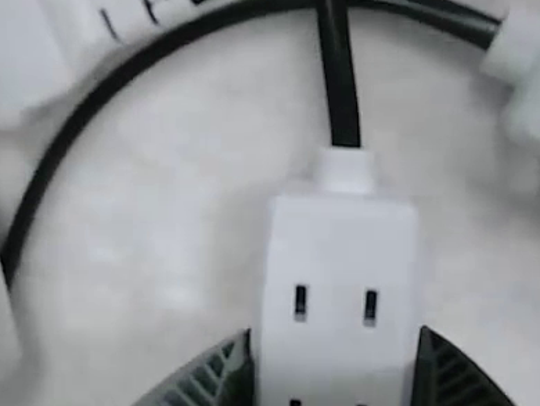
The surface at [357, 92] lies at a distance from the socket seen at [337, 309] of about 0.04 metres.
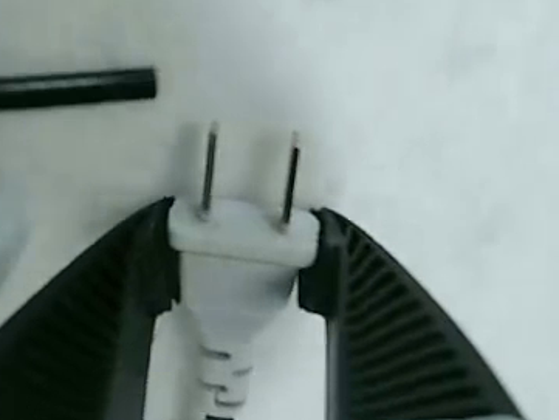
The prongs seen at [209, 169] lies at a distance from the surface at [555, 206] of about 0.07 metres.
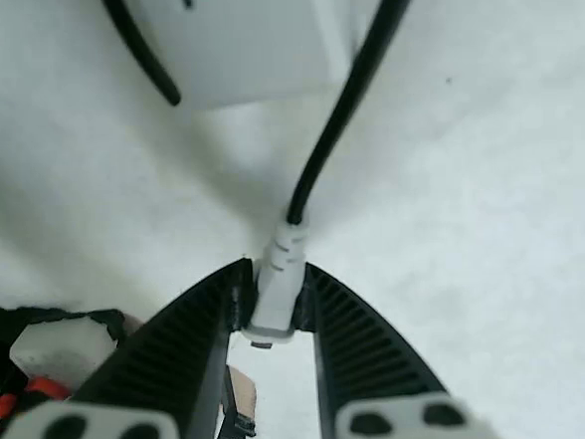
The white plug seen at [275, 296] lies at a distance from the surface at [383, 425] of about 0.05 metres.
